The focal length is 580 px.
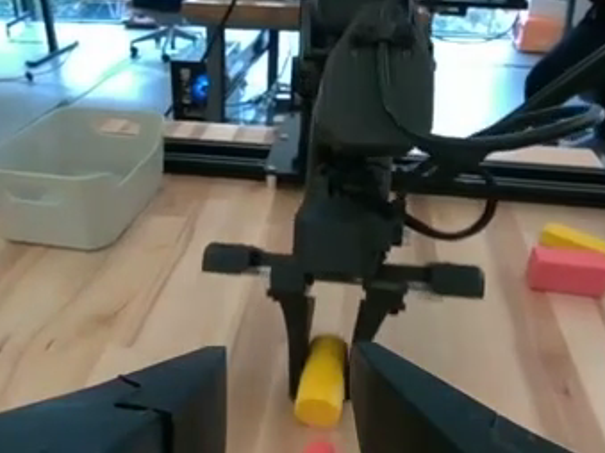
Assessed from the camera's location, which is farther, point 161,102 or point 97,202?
point 161,102

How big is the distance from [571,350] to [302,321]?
231 mm

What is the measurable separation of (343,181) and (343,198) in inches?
0.43

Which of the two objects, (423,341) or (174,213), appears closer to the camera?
(423,341)

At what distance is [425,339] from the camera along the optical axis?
472 mm

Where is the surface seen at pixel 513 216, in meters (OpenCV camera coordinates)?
(0.228, -0.009, 0.668)

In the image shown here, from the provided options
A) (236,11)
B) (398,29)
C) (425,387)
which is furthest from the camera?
(236,11)

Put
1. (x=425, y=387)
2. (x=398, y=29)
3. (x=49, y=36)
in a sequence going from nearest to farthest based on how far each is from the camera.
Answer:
(x=425, y=387) → (x=398, y=29) → (x=49, y=36)

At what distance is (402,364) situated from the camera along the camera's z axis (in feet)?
0.308

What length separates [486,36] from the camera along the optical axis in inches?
168.10

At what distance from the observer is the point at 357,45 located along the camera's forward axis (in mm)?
317

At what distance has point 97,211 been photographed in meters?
0.537

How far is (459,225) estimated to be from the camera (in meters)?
0.644

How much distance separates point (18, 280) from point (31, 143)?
188 millimetres

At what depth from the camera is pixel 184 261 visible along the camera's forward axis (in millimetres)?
548

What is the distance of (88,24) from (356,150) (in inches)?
178.50

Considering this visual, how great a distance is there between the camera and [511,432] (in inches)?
2.78

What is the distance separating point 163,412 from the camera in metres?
0.066

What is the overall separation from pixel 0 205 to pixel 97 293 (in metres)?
0.147

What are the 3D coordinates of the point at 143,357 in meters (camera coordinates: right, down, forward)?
(-0.122, 0.101, 0.427)

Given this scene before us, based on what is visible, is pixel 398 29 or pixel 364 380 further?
pixel 398 29

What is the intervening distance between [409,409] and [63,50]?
4631 millimetres

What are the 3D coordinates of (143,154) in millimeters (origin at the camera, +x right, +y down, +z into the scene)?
(-191, -86, 682)
